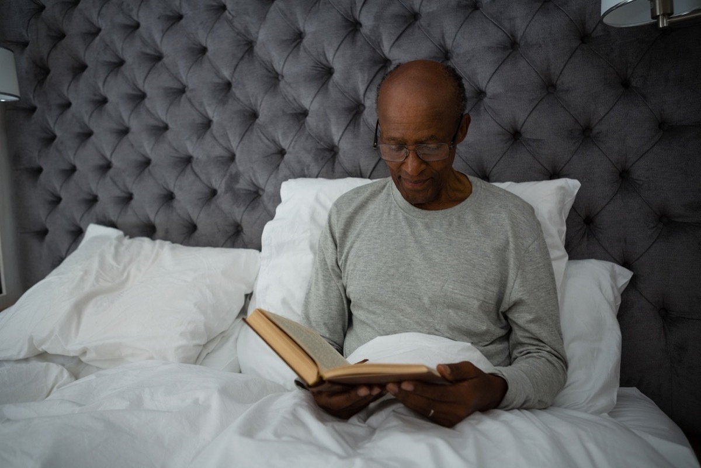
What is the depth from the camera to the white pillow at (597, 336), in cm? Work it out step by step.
Edge pixels: (599, 260), (582, 412)
Actual size across the line of sight ≈ 32.7 cm
Size in the image = √((599 - 582)² + (412 - 260)²) = 153 px
Focal length ≈ 490 px
Distance = focal length × actual size / size in the image = 490 × 32.7 / 153 = 104.7 cm
